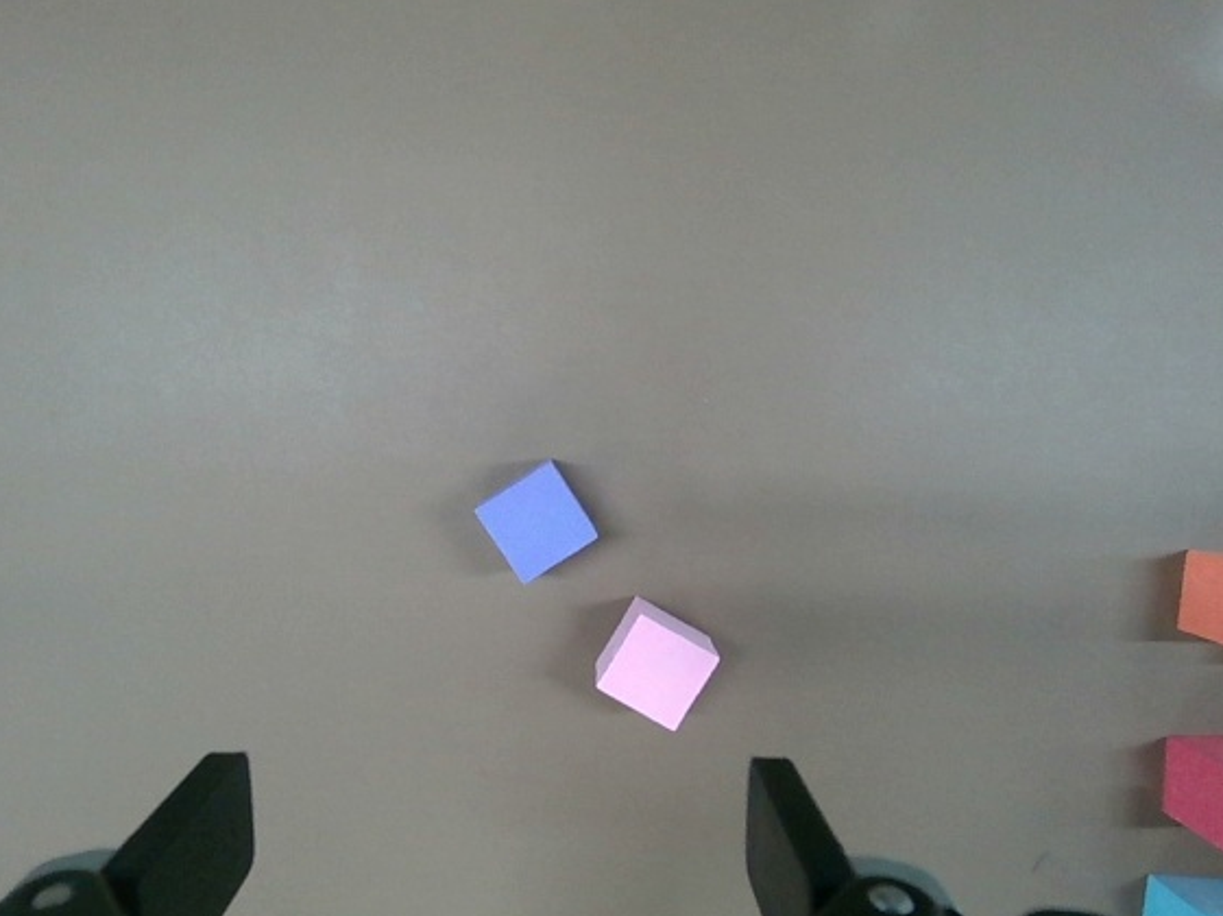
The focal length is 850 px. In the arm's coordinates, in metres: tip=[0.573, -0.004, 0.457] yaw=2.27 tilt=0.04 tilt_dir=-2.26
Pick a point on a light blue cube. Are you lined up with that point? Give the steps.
Light blue cube: pixel (533, 520)
Going straight down, the gripper lands at: (542, 552)
Offset right in the image ≈ -0.006 m
Offset up in the image ≈ 0.022 m
Image right, in the arm's axes = (cos(yaw), sin(yaw)) = (cos(2.27), sin(2.27)) = (-0.644, 0.765)
Image up, in the arm's axes = (-sin(yaw), cos(yaw)) = (-0.765, -0.644)
Move = offset right · image right + offset up · image up = -0.006 · (-0.644, 0.765) + 0.022 · (-0.765, -0.644) = (-0.013, -0.019) m
Goal = tip + move = (0.573, -0.004) + (-0.013, -0.019) = (0.560, -0.023) m
Length of the move = √((-0.013)² + (-0.019)²) = 0.023 m
Lined up (within 0.02 m)? 0.023 ≥ 0.02, so no
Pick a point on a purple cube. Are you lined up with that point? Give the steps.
Purple cube: pixel (659, 661)
Going straight down, the gripper lands at: (542, 552)
Offset right in the image ≈ 0.077 m
Offset up in the image ≈ -0.076 m
Image right, in the arm's axes = (cos(yaw), sin(yaw)) = (cos(2.27), sin(2.27)) = (-0.644, 0.765)
Image up, in the arm's axes = (-sin(yaw), cos(yaw)) = (-0.765, -0.644)
Move = offset right · image right + offset up · image up = 0.077 · (-0.644, 0.765) + (-0.076) · (-0.765, -0.644) = (0.009, 0.108) m
Goal = tip + move = (0.573, -0.004) + (0.009, 0.108) = (0.582, 0.104) m
Length of the move = √(0.009² + 0.108²) = 0.108 m
Lined up (within 0.02 m)? 0.108 ≥ 0.02, so no
